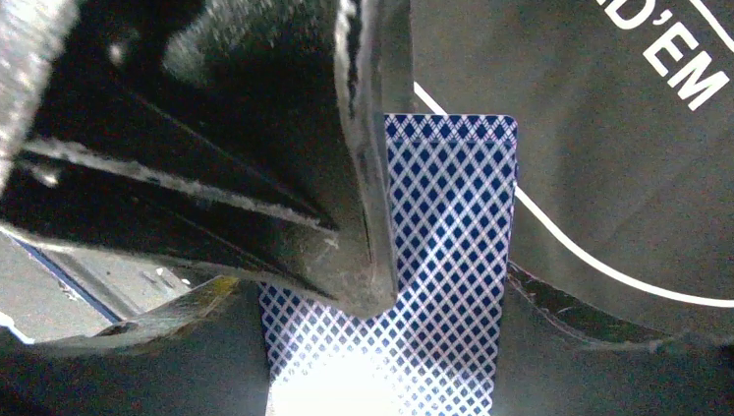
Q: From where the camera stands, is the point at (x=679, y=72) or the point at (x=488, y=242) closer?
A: The point at (x=488, y=242)
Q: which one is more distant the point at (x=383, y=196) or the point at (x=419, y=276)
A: The point at (x=419, y=276)
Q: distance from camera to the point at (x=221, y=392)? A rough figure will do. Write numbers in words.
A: Eighty-seven millimetres
